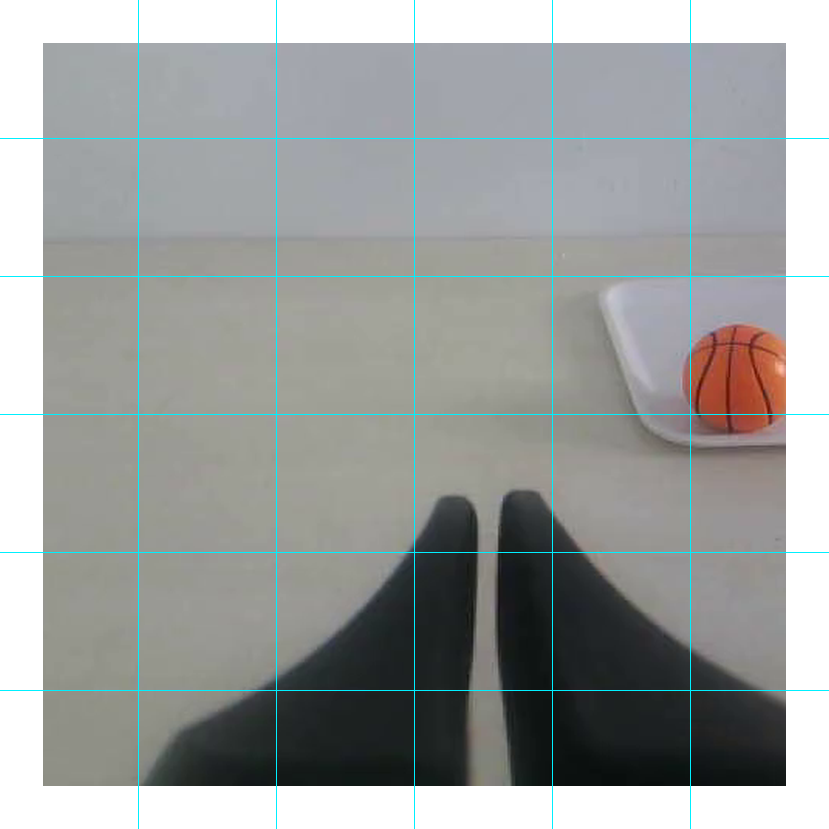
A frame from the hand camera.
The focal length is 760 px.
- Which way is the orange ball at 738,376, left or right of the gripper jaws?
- Right
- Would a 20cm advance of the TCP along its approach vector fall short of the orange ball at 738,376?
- Yes
